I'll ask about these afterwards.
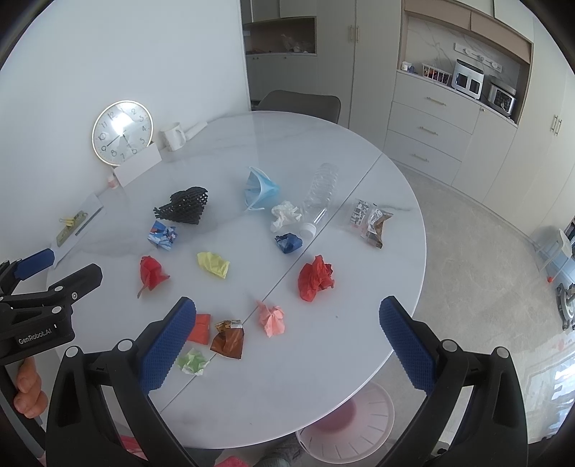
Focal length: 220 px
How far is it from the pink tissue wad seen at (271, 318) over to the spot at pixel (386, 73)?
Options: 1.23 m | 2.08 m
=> 2.08 m
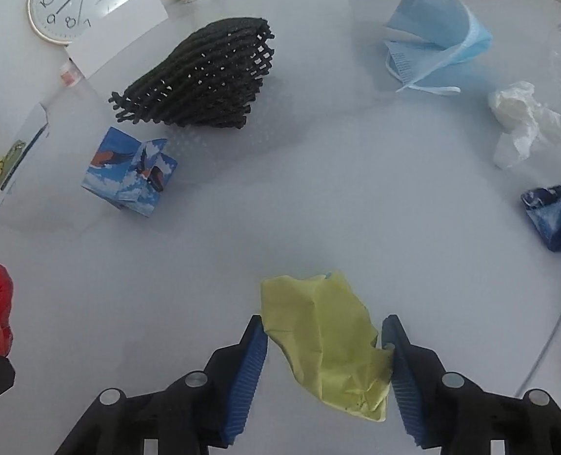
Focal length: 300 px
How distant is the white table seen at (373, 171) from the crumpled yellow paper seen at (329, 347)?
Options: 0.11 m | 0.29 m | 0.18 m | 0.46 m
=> 0.11 m
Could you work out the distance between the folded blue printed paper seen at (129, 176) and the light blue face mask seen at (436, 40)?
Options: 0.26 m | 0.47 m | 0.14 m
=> 0.26 m
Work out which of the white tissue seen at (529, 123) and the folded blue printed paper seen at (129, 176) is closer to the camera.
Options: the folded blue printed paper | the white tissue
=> the white tissue
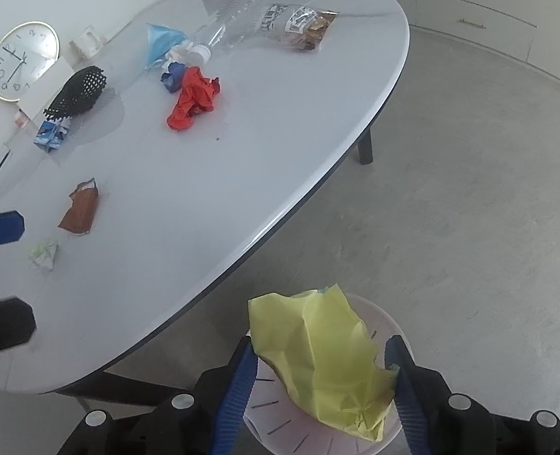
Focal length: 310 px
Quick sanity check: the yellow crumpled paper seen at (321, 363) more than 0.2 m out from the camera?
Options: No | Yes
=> No
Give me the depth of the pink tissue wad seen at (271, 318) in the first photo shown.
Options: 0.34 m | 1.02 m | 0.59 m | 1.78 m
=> 0.34 m
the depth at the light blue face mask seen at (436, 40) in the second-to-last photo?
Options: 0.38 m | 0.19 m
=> 0.19 m
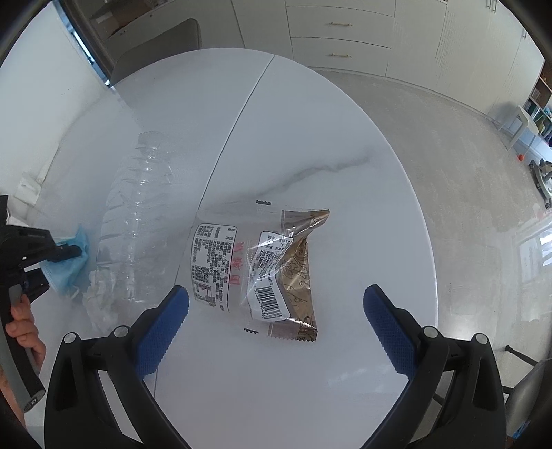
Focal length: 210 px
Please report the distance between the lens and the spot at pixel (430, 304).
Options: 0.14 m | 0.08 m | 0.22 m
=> 0.14 m
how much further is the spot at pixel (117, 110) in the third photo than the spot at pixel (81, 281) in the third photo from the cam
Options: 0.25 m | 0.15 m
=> 0.15 m
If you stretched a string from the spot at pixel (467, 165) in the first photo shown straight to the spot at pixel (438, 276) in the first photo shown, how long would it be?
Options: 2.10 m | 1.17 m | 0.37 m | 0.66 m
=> 1.17 m
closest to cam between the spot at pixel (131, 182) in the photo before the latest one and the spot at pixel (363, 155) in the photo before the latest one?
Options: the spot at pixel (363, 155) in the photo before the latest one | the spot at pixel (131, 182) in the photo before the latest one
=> the spot at pixel (131, 182) in the photo before the latest one
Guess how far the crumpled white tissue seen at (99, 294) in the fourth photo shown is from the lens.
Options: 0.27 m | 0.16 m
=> 0.16 m
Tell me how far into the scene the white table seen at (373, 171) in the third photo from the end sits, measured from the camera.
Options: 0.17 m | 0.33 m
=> 0.17 m
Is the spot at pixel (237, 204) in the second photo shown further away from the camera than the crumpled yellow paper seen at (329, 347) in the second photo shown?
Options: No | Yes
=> Yes
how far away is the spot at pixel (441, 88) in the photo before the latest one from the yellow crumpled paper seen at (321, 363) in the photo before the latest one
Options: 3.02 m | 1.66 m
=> 1.66 m
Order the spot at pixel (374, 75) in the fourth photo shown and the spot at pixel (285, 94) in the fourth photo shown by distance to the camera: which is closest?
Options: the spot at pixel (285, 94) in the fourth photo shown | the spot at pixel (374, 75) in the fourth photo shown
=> the spot at pixel (285, 94) in the fourth photo shown
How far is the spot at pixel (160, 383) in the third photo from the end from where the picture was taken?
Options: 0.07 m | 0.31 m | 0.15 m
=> 0.15 m
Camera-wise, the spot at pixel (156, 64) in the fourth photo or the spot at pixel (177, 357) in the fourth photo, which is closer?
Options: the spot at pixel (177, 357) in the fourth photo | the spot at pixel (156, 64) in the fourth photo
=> the spot at pixel (177, 357) in the fourth photo
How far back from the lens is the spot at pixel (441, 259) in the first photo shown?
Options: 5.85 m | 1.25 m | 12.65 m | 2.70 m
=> 1.25 m
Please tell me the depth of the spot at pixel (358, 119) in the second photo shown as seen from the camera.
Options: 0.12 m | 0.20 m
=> 0.20 m
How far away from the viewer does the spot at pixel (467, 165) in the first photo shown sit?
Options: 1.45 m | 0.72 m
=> 1.45 m
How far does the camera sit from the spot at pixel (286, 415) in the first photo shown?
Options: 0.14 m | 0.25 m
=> 0.25 m
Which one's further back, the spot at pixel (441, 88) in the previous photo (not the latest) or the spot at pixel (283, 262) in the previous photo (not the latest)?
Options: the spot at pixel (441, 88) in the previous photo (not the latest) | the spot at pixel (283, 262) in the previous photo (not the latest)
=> the spot at pixel (441, 88) in the previous photo (not the latest)
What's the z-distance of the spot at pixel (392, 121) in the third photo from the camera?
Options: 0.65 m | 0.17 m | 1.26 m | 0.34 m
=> 1.26 m
